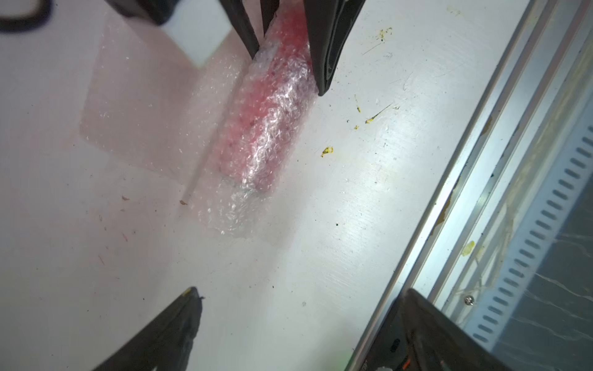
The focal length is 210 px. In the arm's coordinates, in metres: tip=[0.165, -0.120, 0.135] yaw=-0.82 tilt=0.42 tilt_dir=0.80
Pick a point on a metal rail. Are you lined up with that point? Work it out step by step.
Metal rail: at (464, 180)
Going straight down, the gripper lands at: (299, 227)
Offset right in the image: about 0.170 m
Offset up in the image: about 0.047 m
Image right, in the arm's axes = (cos(yaw), sin(yaw)) = (cos(-0.82), sin(-0.82)) = (0.682, -0.731)
Image up, in the arm's axes = (-sin(yaw), cos(yaw)) = (0.731, 0.682)
Move = offset right * image right + offset up * image up = 0.170 * (0.682, -0.731) + 0.047 * (0.731, 0.682) = (0.150, -0.092) m
Goal = tip + move = (0.165, -0.120) + (0.150, -0.092) = (0.315, -0.212) m
Length of the move = sqrt(0.150^2 + (-0.092)^2) = 0.176 m
Lined up (within 0.02 m)? 0.176 >= 0.02, so no
